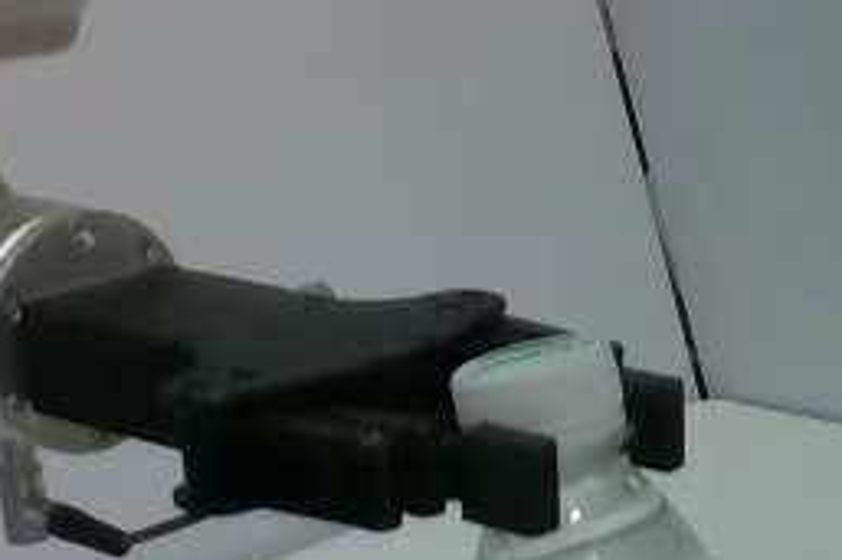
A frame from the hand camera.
Is the white cap located at (555, 388) narrow enough for gripper fingers that max out at 3.9 centimetres? Write 1 for yes and 0 for no.
Answer: 1
Which horizontal direction should the white cap located at (555, 388) be moved so that it is in the centre of the image, not off to one side?
Answer: left
